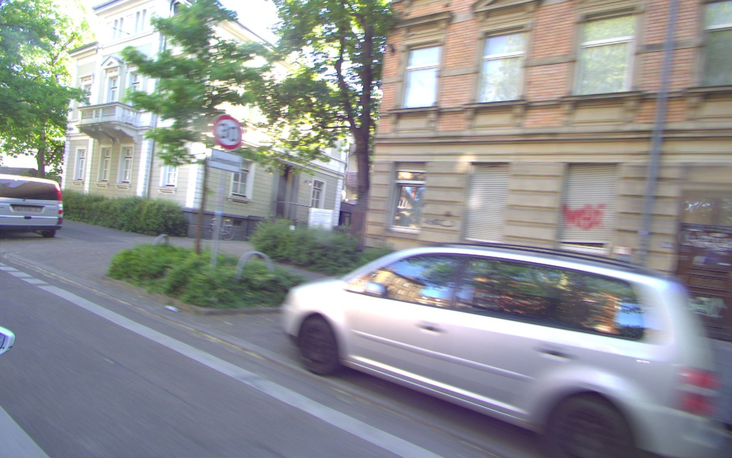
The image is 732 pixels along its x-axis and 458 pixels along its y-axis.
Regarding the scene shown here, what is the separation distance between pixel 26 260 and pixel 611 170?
1391cm

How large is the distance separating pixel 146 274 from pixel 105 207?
13.0m

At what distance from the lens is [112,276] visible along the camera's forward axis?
7559 mm

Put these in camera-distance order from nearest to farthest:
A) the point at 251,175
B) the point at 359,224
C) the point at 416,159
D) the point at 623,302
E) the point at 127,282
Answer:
the point at 623,302 < the point at 127,282 < the point at 416,159 < the point at 359,224 < the point at 251,175

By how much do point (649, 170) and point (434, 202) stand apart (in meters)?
5.02

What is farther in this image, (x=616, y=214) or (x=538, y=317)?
(x=616, y=214)

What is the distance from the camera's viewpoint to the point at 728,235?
7.80 m

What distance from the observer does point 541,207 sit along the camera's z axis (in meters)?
9.37

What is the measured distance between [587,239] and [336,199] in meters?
18.5

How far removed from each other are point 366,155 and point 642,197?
28.9 feet

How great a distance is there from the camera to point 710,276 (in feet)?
26.0

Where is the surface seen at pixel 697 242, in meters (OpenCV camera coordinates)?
(7.07, 0.07, 8.06)

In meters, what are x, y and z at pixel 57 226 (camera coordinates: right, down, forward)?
(-9.79, -0.40, 11.87)

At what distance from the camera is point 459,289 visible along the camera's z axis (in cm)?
342

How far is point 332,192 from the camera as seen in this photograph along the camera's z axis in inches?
998

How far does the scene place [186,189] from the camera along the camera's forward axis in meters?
17.1

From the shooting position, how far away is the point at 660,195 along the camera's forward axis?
26.8ft

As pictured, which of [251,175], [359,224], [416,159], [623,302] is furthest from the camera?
[251,175]

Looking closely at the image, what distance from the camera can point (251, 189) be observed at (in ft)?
64.0

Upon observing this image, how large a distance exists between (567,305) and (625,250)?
678 centimetres

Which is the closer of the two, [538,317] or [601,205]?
[538,317]

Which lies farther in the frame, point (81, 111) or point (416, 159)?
point (81, 111)

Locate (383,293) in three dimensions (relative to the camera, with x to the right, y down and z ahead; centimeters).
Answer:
(15, 51, 369)
